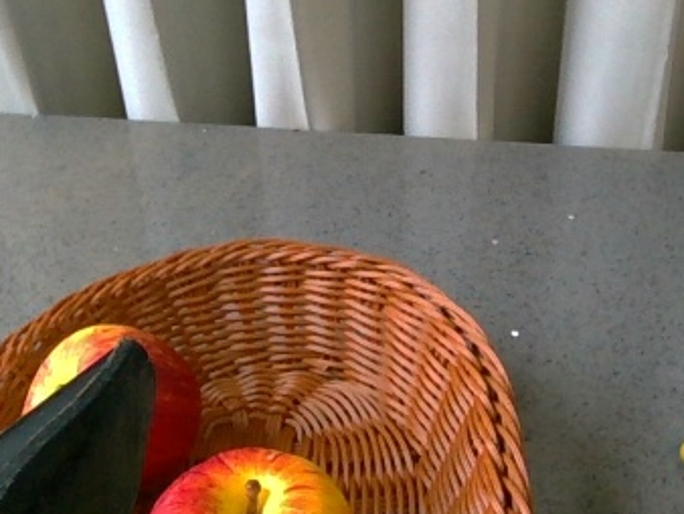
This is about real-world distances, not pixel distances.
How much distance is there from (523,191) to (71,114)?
42.2 centimetres

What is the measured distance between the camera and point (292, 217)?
58.8 cm

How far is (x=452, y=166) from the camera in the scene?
644 mm

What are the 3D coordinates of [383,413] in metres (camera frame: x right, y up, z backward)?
(0.021, -0.076, -0.402)

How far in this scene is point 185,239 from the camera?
1.877ft

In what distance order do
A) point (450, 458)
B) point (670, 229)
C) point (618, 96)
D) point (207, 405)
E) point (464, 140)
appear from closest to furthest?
1. point (450, 458)
2. point (207, 405)
3. point (670, 229)
4. point (618, 96)
5. point (464, 140)

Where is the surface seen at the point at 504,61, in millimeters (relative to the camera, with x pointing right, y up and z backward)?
(134, 160, -647)

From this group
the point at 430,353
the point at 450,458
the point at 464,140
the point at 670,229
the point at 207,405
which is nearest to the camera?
the point at 450,458

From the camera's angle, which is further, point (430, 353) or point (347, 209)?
point (347, 209)

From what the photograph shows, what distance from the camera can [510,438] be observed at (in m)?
0.31

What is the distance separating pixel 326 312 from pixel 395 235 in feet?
0.51

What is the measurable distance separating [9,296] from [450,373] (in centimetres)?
30.7

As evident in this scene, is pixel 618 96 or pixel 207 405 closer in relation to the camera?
pixel 207 405

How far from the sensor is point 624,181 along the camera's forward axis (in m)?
0.62

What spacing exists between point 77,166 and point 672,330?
1.542 feet

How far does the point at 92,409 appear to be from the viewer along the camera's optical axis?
0.09m

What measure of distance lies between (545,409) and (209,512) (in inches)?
8.28

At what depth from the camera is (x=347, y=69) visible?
0.67m

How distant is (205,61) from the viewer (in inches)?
27.49

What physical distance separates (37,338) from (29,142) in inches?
14.73

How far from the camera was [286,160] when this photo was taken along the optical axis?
66.1 cm

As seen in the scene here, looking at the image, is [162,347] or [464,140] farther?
[464,140]

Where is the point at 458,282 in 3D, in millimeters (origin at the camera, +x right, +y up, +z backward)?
(75, -16, -517)
